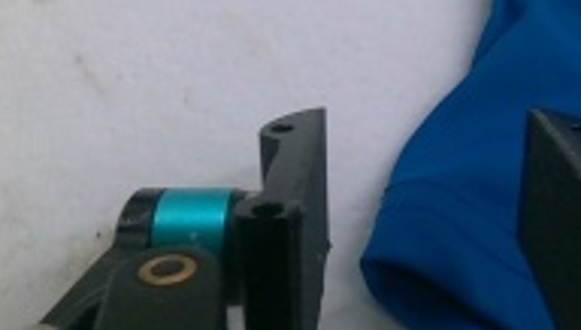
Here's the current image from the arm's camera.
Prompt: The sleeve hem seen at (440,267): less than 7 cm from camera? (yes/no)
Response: No.

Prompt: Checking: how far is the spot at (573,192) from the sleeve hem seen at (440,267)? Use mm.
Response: Approximately 45 mm.

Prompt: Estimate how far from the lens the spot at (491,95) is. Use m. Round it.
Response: Approximately 0.15 m.

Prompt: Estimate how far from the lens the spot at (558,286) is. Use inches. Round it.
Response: Approximately 4 in.

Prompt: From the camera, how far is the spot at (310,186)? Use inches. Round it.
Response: Approximately 3 in.

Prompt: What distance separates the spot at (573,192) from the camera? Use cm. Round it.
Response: Approximately 9 cm.

